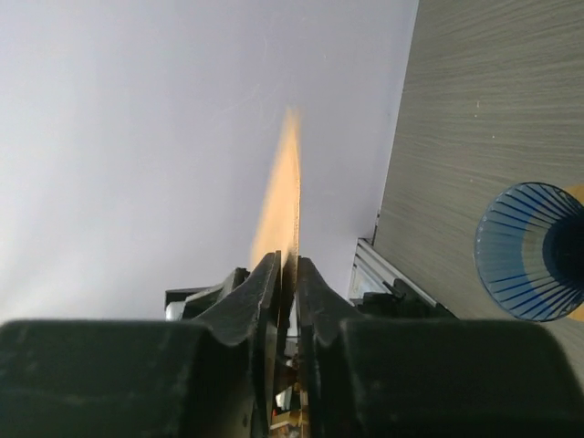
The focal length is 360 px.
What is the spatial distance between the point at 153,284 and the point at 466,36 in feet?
2.681

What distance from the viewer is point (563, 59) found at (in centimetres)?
42.4

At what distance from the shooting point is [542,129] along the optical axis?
444 millimetres

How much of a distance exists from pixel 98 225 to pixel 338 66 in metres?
0.641

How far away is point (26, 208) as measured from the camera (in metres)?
0.739

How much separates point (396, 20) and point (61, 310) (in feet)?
3.329

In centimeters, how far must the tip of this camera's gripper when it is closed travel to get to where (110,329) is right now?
11.6

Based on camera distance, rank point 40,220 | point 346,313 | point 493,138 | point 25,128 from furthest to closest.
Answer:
point 40,220 → point 25,128 → point 493,138 → point 346,313

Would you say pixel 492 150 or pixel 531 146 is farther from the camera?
pixel 492 150

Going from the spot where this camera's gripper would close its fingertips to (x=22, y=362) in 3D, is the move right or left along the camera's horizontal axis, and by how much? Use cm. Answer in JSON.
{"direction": "left", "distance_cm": 2.2}

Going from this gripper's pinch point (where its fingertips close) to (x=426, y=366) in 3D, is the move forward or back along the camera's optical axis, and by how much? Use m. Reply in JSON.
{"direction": "back", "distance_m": 0.115}

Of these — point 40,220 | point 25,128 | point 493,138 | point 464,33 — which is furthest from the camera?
point 40,220

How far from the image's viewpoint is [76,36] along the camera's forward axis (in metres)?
0.669

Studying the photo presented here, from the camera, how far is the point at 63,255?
784 millimetres

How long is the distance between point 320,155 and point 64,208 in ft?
1.892

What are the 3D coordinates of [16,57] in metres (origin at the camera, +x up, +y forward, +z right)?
(0.300, 0.658, -0.514)

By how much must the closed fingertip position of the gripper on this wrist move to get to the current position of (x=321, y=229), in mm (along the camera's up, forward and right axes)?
(-10, 763, 75)

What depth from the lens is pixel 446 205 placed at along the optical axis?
61.4 cm

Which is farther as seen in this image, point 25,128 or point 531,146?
point 25,128

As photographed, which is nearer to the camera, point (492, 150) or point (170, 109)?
point (492, 150)

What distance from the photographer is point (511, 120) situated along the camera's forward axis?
0.491 metres

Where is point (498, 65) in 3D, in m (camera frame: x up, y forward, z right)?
(0.224, 0.517, 0.300)

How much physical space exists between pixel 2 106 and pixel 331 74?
0.664m

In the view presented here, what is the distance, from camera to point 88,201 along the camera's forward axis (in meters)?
0.762

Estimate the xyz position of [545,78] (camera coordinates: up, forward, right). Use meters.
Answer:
(0.176, 0.445, 0.317)

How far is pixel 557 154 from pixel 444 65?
0.294 meters

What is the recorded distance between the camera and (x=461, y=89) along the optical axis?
593 mm
